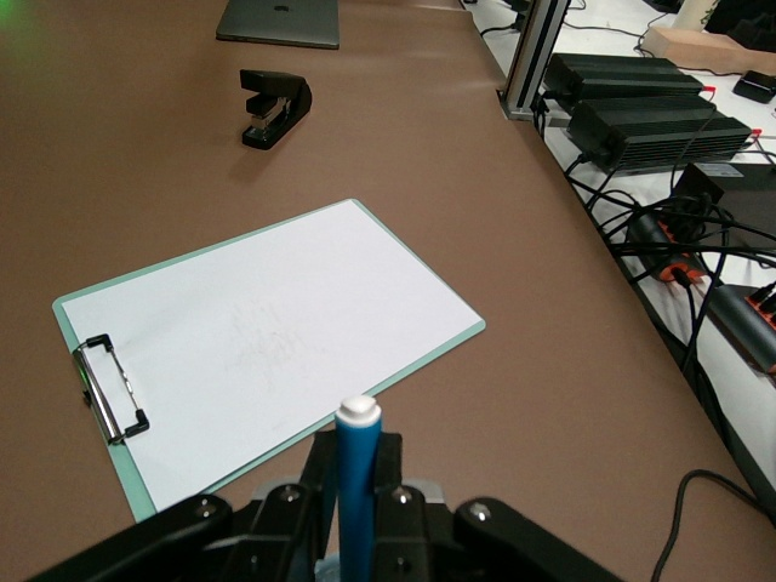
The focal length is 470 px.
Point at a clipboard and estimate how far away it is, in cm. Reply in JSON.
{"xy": [244, 336], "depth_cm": 39.1}
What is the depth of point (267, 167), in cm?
56.4
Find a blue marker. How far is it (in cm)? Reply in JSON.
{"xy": [357, 418], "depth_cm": 14.5}
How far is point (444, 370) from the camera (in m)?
0.396
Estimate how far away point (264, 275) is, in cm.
44.1
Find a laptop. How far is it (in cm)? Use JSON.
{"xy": [300, 23], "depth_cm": 88.0}
